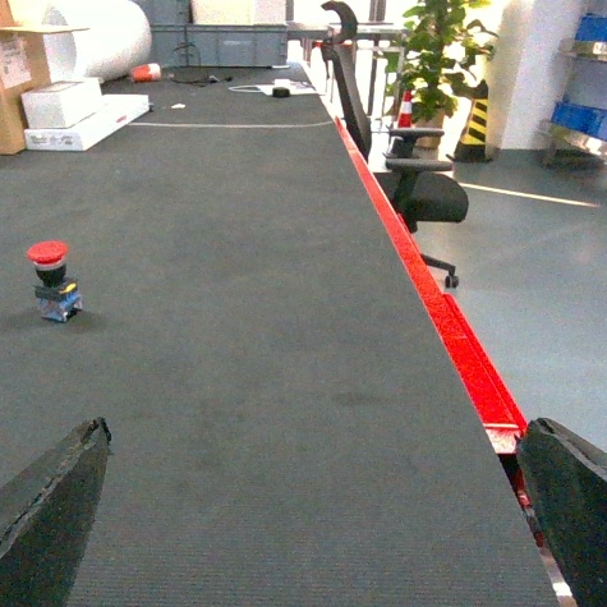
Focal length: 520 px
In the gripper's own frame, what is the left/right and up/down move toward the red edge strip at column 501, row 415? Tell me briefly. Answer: Move 187 mm to the right and 218 mm down.
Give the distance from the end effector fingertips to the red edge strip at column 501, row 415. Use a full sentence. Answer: The separation between the fingertips and the red edge strip at column 501, row 415 measures 387 mm.
